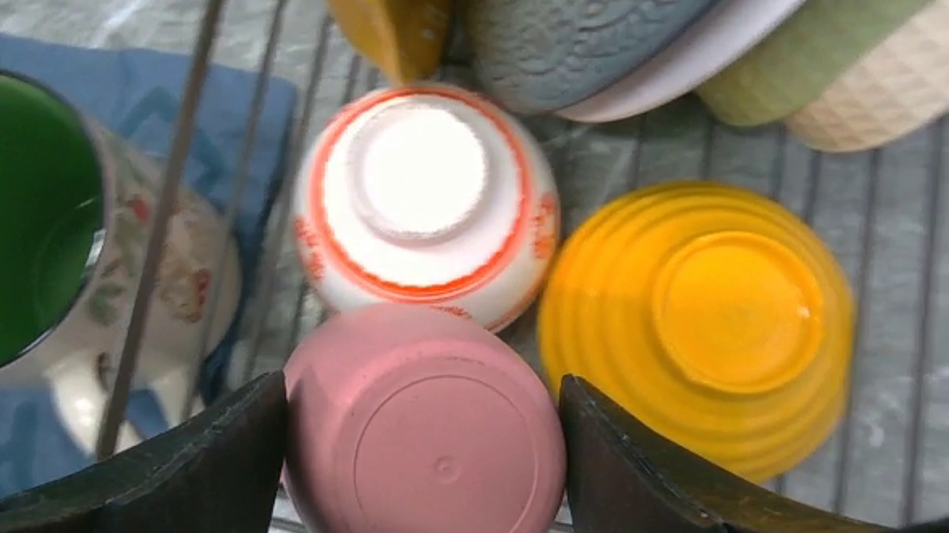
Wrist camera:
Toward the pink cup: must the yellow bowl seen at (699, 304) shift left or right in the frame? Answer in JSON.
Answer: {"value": "left"}
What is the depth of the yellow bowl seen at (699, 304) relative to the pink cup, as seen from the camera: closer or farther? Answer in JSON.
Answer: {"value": "farther"}
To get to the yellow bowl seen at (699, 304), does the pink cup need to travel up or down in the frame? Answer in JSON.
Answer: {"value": "up"}
